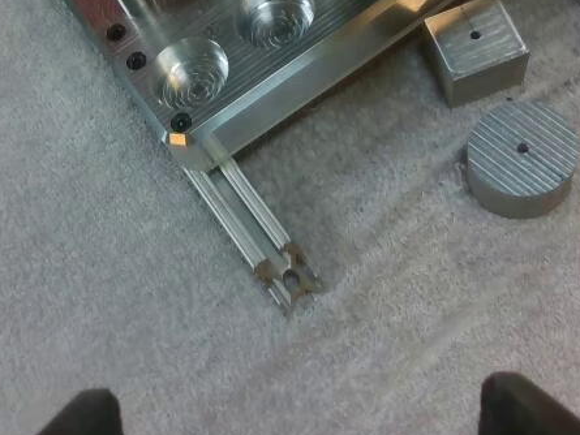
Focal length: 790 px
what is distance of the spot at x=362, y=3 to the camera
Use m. approx. 0.385 m
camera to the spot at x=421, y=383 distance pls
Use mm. approx. 372 mm
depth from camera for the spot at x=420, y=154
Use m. approx. 0.413 m
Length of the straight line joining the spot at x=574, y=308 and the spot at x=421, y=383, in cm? approx. 7.8 cm
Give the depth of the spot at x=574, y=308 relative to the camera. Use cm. approx. 37.2 cm
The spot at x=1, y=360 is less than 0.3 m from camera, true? no
